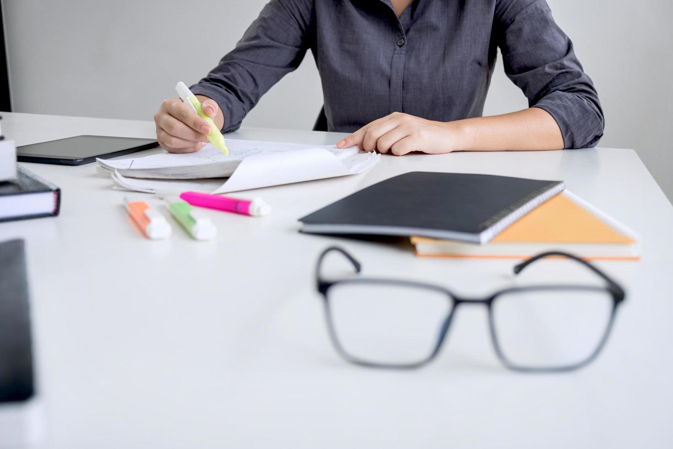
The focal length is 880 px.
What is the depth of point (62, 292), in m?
0.58
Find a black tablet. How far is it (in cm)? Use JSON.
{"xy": [81, 149], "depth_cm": 101.9}
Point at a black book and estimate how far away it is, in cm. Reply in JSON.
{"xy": [435, 206], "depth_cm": 67.7}
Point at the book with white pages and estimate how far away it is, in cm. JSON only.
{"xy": [236, 167], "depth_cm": 80.9}
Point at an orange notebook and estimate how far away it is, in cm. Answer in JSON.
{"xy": [546, 235], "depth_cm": 63.1}
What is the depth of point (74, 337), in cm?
52.6
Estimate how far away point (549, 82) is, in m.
1.22
